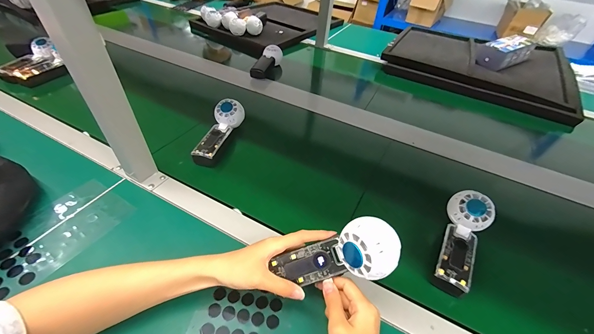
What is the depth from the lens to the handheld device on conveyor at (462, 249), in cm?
38.7
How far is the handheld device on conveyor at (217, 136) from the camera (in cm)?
55.2
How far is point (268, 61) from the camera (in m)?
0.788
